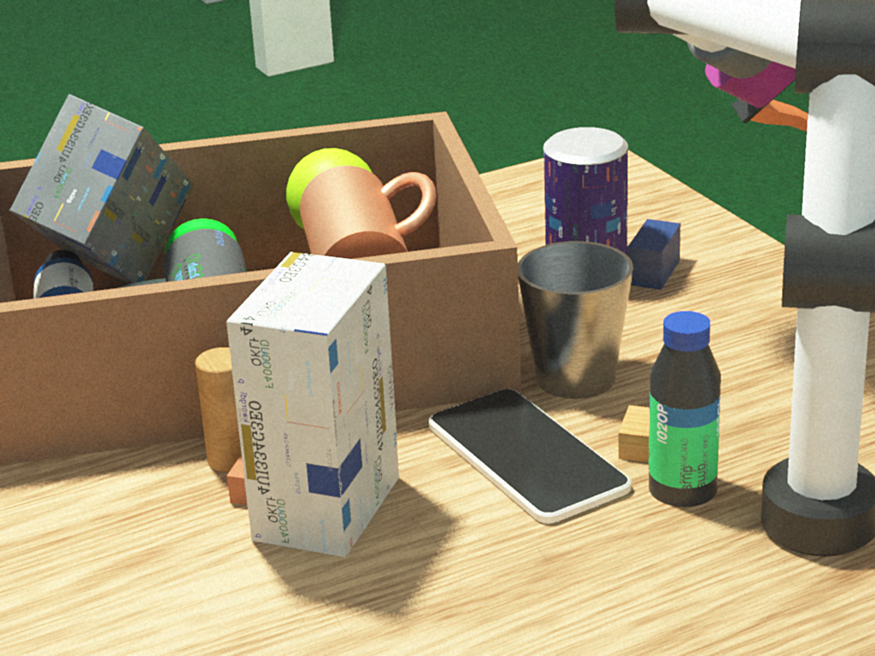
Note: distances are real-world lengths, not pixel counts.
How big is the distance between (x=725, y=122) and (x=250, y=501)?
2.30m

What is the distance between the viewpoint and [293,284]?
3.783 ft

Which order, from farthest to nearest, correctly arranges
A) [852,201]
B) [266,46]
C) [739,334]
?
[266,46], [739,334], [852,201]

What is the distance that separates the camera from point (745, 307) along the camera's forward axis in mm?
1444

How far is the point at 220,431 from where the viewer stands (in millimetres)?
1252

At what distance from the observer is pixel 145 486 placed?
1258 mm

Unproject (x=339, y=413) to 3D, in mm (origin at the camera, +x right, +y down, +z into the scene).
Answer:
(-60, 53, 1131)

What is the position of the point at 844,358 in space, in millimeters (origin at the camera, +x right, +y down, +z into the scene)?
(244, 18, 1098)

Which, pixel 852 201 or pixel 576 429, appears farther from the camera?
pixel 576 429

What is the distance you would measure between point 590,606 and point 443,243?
1.583ft

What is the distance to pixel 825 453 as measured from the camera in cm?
113.0

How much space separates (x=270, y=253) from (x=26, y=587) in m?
0.45

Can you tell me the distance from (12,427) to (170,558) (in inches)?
6.86

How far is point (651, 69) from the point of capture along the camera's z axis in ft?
11.75

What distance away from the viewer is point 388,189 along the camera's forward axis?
1367mm

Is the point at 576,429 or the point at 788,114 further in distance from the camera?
the point at 788,114

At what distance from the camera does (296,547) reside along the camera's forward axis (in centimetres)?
118.4
